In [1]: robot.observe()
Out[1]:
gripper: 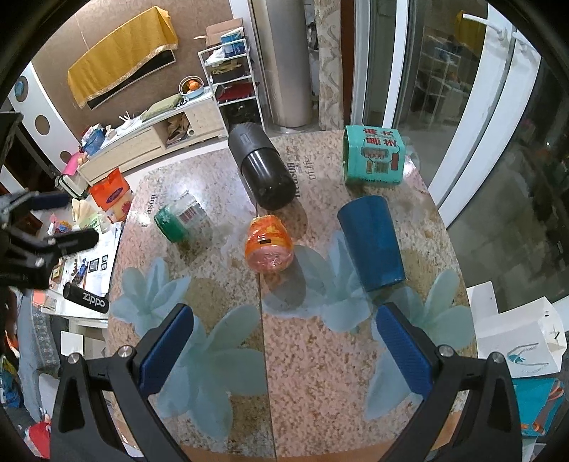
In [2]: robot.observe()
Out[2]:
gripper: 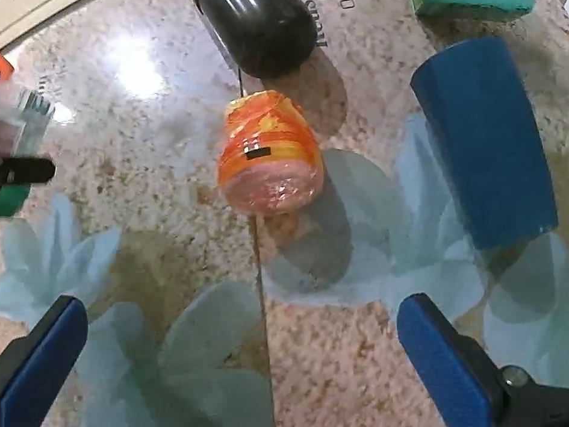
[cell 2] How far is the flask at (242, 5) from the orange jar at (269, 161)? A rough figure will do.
~12 centimetres
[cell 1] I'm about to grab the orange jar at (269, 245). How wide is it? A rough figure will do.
6 centimetres or so.
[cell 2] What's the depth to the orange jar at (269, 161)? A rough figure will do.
Its depth is about 20 centimetres.
